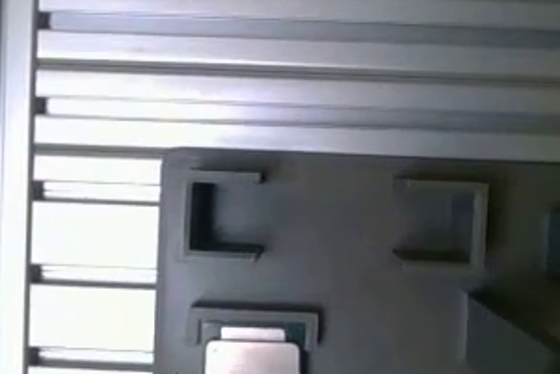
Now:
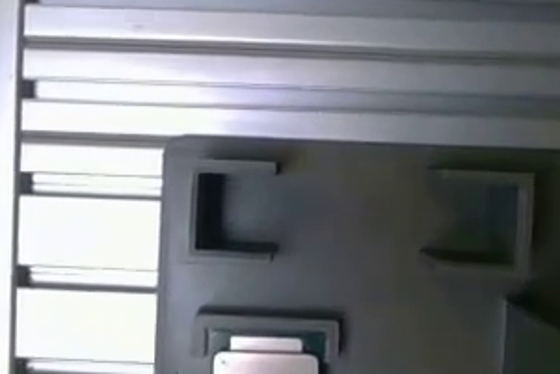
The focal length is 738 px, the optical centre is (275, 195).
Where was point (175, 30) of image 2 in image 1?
[172, 53]
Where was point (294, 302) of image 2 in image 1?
[279, 297]
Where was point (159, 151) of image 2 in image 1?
[157, 162]
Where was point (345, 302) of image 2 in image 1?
[323, 296]
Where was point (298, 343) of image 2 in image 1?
[281, 333]
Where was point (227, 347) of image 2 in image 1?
[218, 336]
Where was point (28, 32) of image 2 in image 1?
[41, 55]
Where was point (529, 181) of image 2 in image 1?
[484, 190]
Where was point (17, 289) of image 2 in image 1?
[30, 285]
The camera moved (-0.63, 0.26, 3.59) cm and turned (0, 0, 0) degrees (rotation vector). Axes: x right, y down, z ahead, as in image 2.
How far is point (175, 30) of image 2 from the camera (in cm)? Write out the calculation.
Match in image 1: (172, 53)
Lens distortion: small
Corrected for the turn = (172, 53) rotated by (0, 0, 0) degrees = (172, 53)
Disparity in y = 53 − 30 = 23 px
Pixels from centre = 53 − 195 = -142 px
Depth = (focal length × move down − pixels from centre × move ahead) ÷ disparity = (738 × 0.26 − (-142) × 3.59) ÷ 23 = (191.88 − (-509.78)) ÷ 23 = 701.66 ÷ 23 = 30.5 cm
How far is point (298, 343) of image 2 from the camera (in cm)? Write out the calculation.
Match in image 1: (281, 333)
Lens distortion: small
Corrected for the turn = (281, 333) rotated by (0, 0, 0) degrees = (281, 333)
Disparity in x = 281 − 298 = -17 px
Pixels from centre = 281 − 275 = 6 px
Depth = (focal length × move right − pixels from centre × move ahead) ÷ disparity = (738 × (-0.63) − 6 × 3.59) ÷ (-17) = (-464.94 − 21.54) ÷ (-17) = -486.48 ÷ (-17) = 28.6 cm
